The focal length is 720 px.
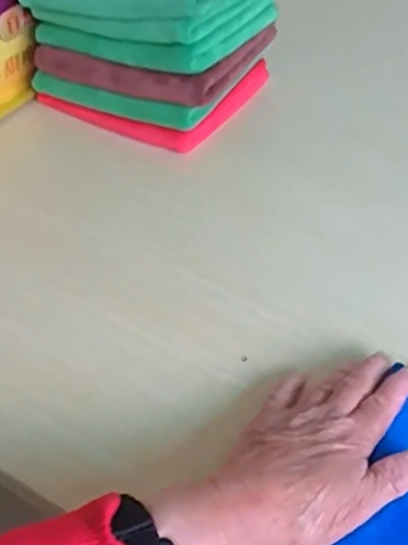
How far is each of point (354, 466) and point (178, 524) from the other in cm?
10.8

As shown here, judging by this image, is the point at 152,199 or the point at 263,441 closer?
the point at 263,441

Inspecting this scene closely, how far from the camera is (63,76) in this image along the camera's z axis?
70.2 cm

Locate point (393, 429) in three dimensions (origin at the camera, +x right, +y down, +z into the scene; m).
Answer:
(0.114, 0.095, 0.428)

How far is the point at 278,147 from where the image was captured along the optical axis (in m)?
0.69

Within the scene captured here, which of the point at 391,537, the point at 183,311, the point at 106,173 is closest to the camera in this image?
the point at 391,537

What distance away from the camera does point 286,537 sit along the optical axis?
1.185 feet

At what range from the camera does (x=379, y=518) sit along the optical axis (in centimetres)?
39.0

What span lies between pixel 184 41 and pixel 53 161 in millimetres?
182

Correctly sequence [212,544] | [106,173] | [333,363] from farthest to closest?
[106,173] > [333,363] > [212,544]

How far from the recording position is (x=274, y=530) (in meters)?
0.36

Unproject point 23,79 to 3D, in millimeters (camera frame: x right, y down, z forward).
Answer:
(-184, -196, 751)

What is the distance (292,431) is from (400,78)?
1.460 feet

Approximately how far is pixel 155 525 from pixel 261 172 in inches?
15.68

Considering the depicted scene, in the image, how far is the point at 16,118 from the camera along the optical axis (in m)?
0.74

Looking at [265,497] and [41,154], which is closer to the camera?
[265,497]

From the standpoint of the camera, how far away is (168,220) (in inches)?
24.24

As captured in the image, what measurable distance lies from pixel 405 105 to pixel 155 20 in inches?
10.19

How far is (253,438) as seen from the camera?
419mm

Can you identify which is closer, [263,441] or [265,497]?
[265,497]

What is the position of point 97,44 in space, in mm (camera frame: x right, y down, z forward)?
(-96, -205, 664)

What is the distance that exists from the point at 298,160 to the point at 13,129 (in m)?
0.29

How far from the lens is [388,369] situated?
47.2 cm
